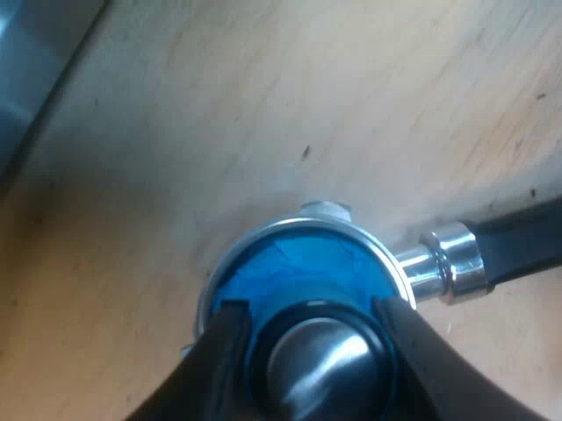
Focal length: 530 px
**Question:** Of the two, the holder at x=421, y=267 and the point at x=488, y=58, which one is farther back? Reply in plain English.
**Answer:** The point at x=488, y=58, I'd say.

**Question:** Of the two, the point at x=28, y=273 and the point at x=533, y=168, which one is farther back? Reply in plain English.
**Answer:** The point at x=533, y=168, I'd say.

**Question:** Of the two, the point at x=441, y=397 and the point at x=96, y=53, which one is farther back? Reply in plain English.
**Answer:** The point at x=96, y=53, I'd say.

